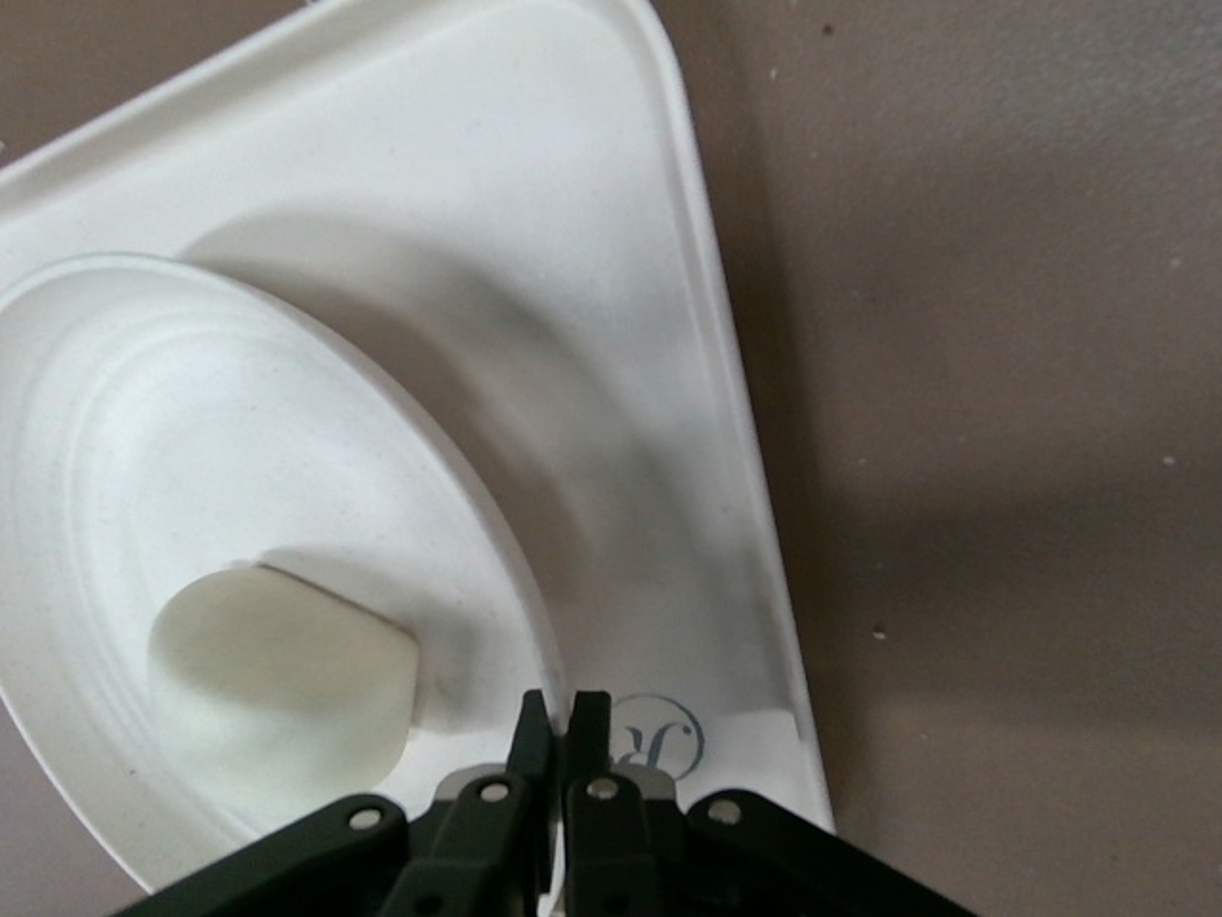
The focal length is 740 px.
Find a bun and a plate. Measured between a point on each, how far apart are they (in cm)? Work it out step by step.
Bun: at (283, 661), depth ≈ 17.4 cm
Plate: at (212, 438), depth ≈ 19.2 cm
Offset in the image plane ≈ 6.0 cm
Depth offset = 19.2 − 17.4 = 1.8 cm
Distance = √(offset in the image plane² + depth offset²) = √(6.0² + 1.8²) = 6.3 cm
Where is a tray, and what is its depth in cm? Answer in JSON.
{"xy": [631, 344], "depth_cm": 14.9}
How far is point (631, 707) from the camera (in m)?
0.182
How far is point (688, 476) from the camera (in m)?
0.155
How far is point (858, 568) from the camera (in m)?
0.149
